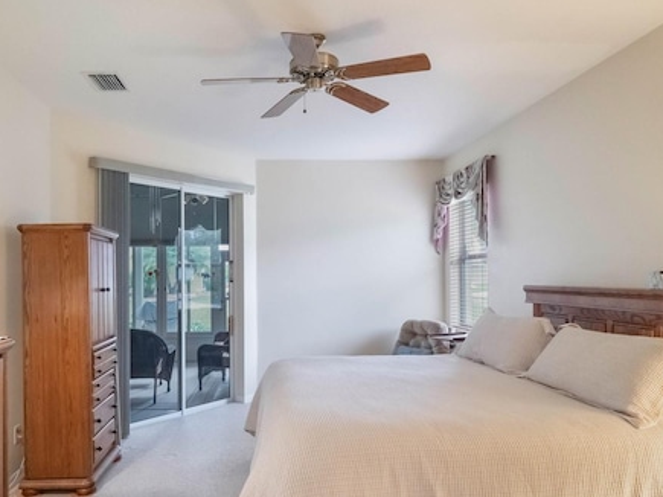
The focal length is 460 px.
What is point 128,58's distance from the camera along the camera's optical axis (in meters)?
2.65

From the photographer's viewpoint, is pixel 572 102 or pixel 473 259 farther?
pixel 473 259

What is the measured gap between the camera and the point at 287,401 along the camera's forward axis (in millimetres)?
2189

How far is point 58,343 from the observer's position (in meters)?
2.70

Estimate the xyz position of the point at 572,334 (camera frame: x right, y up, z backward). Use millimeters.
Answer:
(1302, -480, -2672)

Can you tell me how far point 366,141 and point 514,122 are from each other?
128cm

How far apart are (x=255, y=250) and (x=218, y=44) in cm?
280

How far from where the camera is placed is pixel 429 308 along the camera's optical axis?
540cm

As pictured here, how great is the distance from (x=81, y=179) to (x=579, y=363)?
3667 millimetres

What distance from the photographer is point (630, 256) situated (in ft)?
9.46

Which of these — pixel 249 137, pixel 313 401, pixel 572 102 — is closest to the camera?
pixel 313 401

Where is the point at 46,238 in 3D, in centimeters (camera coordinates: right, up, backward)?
(-182, 6, -271)

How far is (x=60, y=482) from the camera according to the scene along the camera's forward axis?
2658mm

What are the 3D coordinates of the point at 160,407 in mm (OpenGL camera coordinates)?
(-1690, -1572, -4264)

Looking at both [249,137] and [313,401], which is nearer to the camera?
[313,401]

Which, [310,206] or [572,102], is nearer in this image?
[572,102]

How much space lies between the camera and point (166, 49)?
2.56 metres

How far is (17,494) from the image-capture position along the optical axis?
2611mm

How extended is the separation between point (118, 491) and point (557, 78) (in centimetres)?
398

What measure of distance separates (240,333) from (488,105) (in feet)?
10.4

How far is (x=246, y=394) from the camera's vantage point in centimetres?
481

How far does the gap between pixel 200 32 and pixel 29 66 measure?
3.98 ft

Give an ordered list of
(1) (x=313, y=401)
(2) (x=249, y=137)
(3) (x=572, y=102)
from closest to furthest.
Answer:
(1) (x=313, y=401) < (3) (x=572, y=102) < (2) (x=249, y=137)
